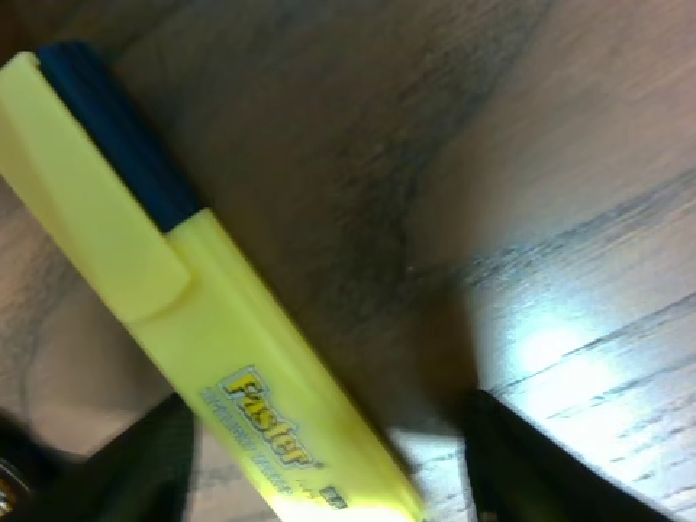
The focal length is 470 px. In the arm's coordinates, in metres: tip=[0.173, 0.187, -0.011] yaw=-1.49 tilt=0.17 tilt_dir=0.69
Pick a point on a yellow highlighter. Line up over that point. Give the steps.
Yellow highlighter: pixel (157, 276)
Where the gripper would land: (325, 431)
Offset right in the picture ~ -0.028 m
Offset up in the picture ~ 0.034 m
Picture right, in the arm's axes = (cos(yaw), sin(yaw)) = (cos(-1.49), sin(-1.49)) = (0.081, -0.997)
Picture up, in the arm's axes = (-sin(yaw), cos(yaw)) = (0.997, 0.081)
Move = offset right * picture right + offset up * picture up = -0.028 * (0.081, -0.997) + 0.034 * (0.997, 0.081) = (0.032, 0.031) m
Target = tip + move = (0.173, 0.187) + (0.032, 0.031) = (0.205, 0.218) m
Distance to move = sqrt(0.032**2 + 0.031**2) = 0.045 m
Lined up already (within 0.02 m)? 0.045 >= 0.02, so no
